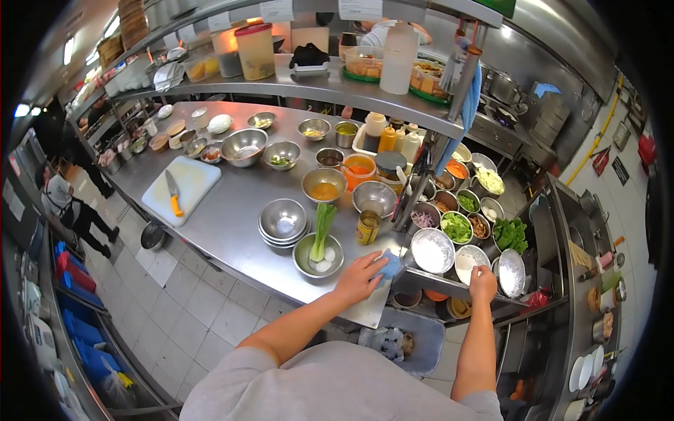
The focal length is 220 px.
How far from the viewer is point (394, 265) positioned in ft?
1.691

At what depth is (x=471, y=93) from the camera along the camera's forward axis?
390 millimetres

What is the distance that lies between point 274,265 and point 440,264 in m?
0.563

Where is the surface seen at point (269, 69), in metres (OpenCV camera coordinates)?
(-0.174, -0.397, 0.482)

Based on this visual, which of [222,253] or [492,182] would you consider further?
[492,182]

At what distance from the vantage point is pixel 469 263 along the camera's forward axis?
0.672m

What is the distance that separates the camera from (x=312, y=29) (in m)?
0.491

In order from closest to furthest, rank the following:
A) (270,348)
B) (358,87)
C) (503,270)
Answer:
1. (270,348)
2. (358,87)
3. (503,270)

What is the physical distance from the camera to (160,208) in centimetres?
77.7

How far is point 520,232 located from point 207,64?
4.389 feet

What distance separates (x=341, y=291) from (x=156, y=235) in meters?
2.176

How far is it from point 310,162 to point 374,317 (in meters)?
0.737

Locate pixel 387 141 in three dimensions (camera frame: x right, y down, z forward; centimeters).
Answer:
(23.7, -30.9, 88.0)

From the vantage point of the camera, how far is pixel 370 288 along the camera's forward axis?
0.503 meters

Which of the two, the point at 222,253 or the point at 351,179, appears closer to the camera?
the point at 222,253

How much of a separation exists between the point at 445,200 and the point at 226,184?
0.979 m

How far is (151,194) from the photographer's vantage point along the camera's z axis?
83.3 cm

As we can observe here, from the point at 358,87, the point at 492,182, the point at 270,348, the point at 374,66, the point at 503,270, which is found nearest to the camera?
the point at 270,348

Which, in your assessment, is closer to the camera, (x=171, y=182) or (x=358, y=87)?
(x=358, y=87)

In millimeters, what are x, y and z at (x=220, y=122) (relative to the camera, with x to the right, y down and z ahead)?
(-700, -569, 1131)

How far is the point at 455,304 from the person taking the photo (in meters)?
0.756

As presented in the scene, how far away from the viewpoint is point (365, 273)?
496 mm

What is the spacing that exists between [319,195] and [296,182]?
5.53 inches
